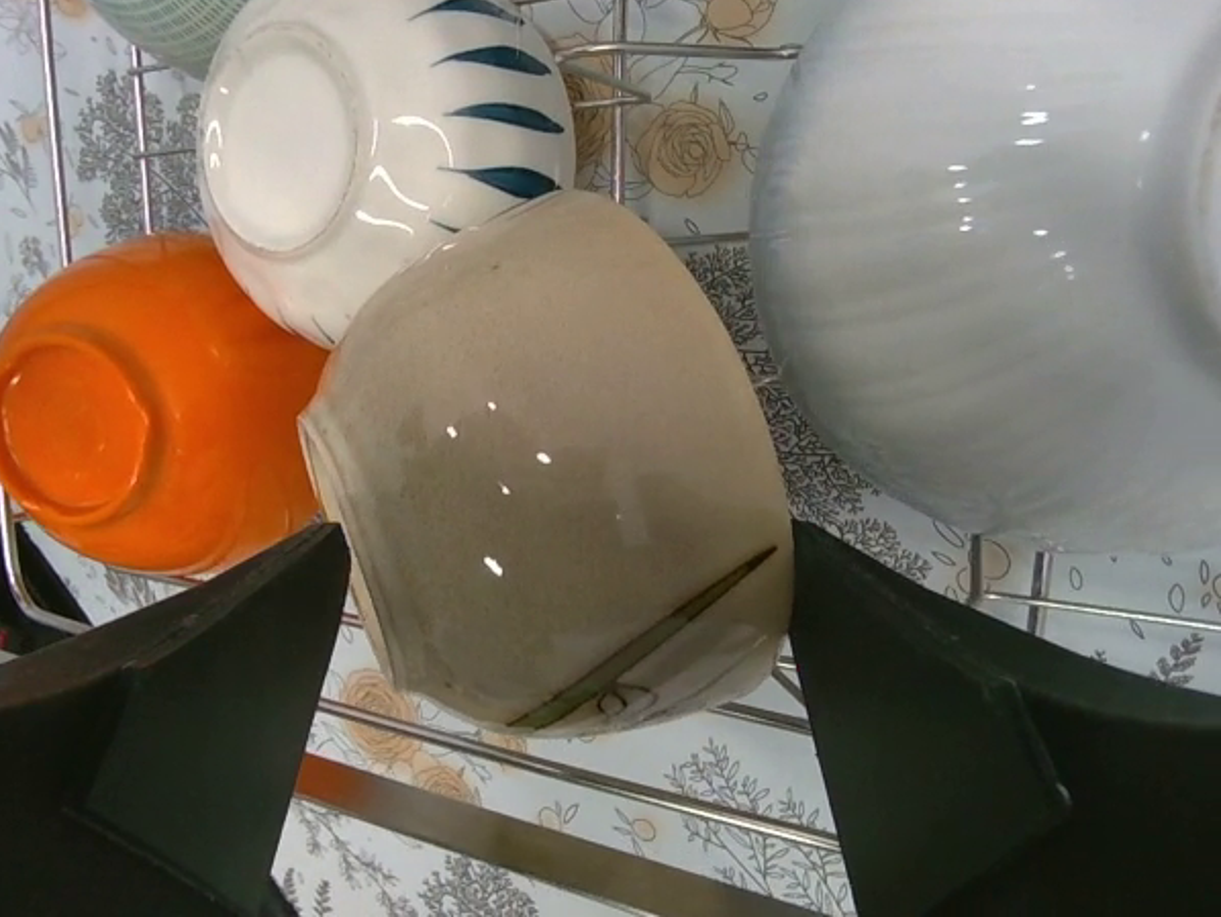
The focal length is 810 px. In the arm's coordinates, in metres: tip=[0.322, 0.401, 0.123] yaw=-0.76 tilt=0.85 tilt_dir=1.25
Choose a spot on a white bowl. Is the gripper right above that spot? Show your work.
White bowl: at (384, 101)
Spot straight below the gripper: (561, 539)
Error right in the picture ≈ -0.056 m
Error up in the picture ≈ 0.091 m
Picture right, in the arm's axes = (cos(yaw), sin(yaw)) = (cos(-0.76), sin(-0.76)) = (0.725, -0.689)
Picture up, in the arm's axes = (-sin(yaw), cos(yaw)) = (0.689, 0.725)
Move = error right · picture right + error up · picture up = -0.056 · (0.725, -0.689) + 0.091 · (0.689, 0.725) = (0.022, 0.105) m
Target = tip + move = (0.322, 0.401) + (0.022, 0.105) = (0.344, 0.506) m
Distance to move = √(0.022² + 0.105²) = 0.107 m
Lined up (within 0.02 m)? 0.107 ≥ 0.02, so no
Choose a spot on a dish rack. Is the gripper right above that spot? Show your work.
Dish rack: at (638, 885)
Spot straight below the gripper: (561, 539)
Error right in the picture ≈ 0.016 m
Error up in the picture ≈ -0.065 m
Picture right, in the arm's axes = (cos(yaw), sin(yaw)) = (cos(-0.76), sin(-0.76)) = (0.725, -0.689)
Picture up, in the arm's axes = (-sin(yaw), cos(yaw)) = (0.689, 0.725)
Move = error right · picture right + error up · picture up = 0.016 · (0.725, -0.689) + (-0.065) · (0.689, 0.725) = (-0.033, -0.058) m
Target = tip + move = (0.322, 0.401) + (-0.033, -0.058) = (0.289, 0.343) m
Distance to move = √((-0.033)² + (-0.058)²) = 0.067 m
Lined up (within 0.02 m)? 0.067 ≥ 0.02, so no
